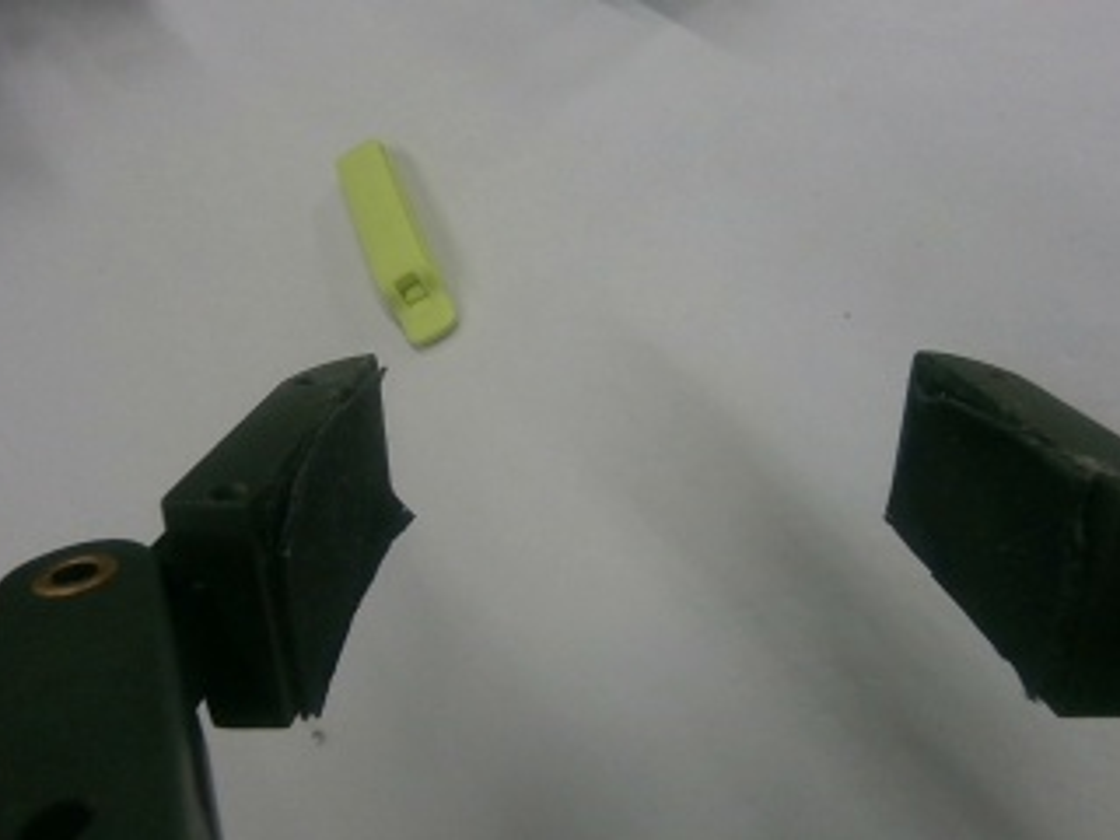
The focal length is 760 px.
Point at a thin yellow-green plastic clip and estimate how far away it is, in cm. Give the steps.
Position in the image: (390, 236)
Edge pixels: (364, 257), (422, 232)
Apparent size = √((422 - 364)² + (257 - 232)²) = 63 px
Real size ≈ 1.6 cm
Depth = focal length × real size / apparent size = 760 × 1.6 / 63 = 19.3 cm
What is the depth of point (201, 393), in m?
0.192
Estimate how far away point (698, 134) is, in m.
0.186
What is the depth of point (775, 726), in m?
0.127
